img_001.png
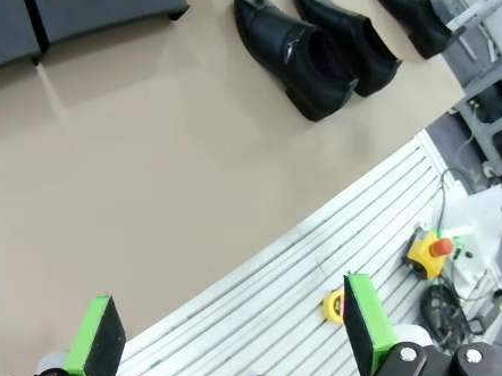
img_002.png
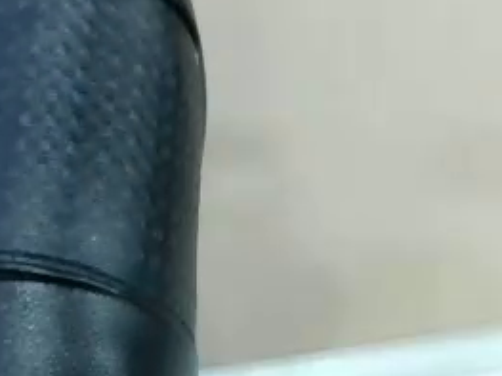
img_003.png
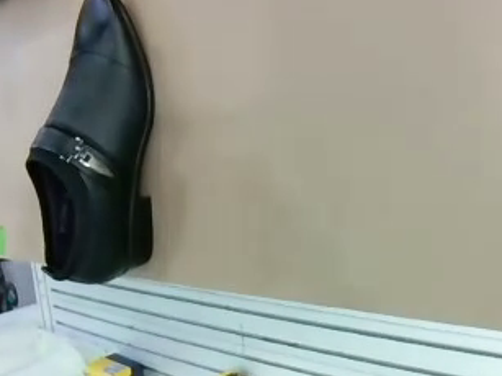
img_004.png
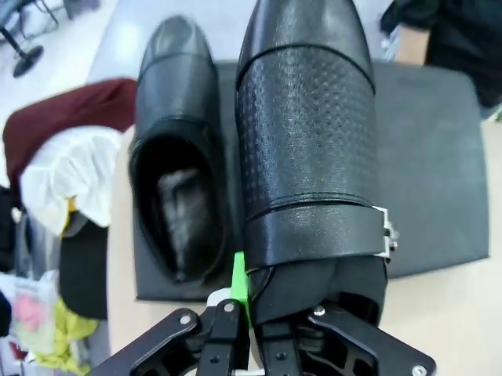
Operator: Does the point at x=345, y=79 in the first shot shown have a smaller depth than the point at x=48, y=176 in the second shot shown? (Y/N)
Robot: N
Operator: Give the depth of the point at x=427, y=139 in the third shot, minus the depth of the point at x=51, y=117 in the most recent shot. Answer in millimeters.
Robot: -212mm
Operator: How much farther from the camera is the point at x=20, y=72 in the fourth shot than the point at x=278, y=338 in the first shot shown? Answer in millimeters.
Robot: 1016mm
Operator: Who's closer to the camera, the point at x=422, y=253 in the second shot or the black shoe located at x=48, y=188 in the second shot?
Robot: the black shoe located at x=48, y=188 in the second shot
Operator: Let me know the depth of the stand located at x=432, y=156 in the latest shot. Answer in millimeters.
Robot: approx. 286mm
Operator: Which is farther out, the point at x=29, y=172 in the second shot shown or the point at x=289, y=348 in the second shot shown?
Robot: the point at x=289, y=348 in the second shot shown
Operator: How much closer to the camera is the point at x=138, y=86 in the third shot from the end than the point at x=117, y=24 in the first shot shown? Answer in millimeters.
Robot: 352mm
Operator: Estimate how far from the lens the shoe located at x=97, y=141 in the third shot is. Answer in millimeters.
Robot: approx. 515mm
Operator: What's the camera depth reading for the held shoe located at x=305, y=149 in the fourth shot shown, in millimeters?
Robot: approx. 107mm
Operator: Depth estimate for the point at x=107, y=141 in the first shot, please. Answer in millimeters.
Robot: approx. 500mm
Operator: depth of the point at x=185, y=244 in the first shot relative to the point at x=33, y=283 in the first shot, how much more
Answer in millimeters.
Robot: approx. 101mm
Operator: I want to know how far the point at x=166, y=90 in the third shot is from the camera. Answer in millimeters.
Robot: approx. 531mm
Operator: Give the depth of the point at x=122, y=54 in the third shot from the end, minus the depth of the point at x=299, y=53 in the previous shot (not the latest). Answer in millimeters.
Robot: -290mm
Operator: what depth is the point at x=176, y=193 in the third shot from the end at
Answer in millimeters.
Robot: approx. 142mm
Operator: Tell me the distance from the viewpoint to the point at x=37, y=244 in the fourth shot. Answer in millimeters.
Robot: approx. 1101mm
